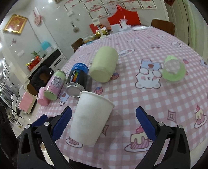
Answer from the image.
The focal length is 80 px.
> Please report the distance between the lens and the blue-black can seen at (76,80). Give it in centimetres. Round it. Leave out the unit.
21
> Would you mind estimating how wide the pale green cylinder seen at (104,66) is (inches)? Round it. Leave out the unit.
3
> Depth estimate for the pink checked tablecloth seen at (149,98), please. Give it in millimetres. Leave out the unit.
152
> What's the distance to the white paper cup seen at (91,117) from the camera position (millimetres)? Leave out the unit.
112
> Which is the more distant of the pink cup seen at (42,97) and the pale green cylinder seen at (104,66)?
pink cup
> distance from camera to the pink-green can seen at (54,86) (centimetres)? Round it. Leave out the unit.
27
